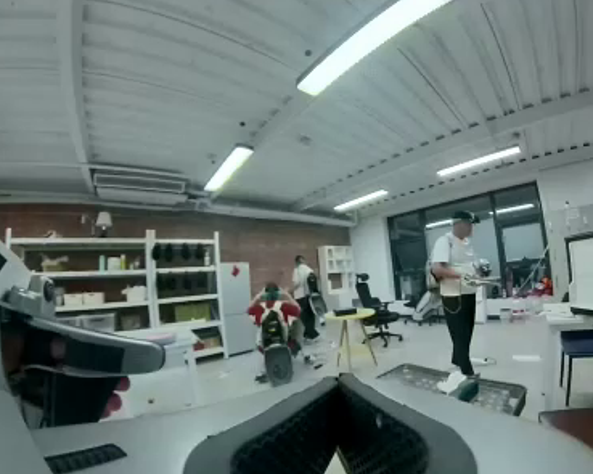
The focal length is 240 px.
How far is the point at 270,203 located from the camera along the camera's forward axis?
17.293ft

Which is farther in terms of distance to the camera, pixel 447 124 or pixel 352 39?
pixel 447 124

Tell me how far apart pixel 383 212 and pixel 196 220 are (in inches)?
158.35

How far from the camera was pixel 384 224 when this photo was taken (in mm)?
5416

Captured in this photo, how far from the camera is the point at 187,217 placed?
4208mm

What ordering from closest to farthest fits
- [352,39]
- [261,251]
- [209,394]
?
[352,39] → [209,394] → [261,251]

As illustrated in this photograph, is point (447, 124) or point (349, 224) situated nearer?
point (447, 124)

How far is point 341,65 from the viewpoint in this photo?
141.0 centimetres

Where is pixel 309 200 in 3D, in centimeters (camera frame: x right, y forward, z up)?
(25.6, 500.1, 76.4)

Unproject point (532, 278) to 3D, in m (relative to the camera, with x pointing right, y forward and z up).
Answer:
(4.080, 3.002, -0.652)

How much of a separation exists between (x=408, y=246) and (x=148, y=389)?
17.639 feet

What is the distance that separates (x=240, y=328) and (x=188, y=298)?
0.952 metres

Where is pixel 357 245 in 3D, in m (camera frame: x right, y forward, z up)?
(1.539, 6.002, -0.193)

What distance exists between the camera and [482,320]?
3.368 m

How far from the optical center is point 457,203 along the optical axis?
433.2cm

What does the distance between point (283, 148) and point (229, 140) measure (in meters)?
0.708

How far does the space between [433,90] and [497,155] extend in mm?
1309

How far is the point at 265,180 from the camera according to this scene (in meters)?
4.211

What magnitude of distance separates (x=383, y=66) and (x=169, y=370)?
2949 millimetres

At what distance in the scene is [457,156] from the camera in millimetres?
3234

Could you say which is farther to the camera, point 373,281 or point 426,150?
point 373,281

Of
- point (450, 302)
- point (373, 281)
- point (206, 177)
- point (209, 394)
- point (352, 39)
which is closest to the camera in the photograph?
point (352, 39)

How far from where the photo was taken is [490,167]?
352.1 cm
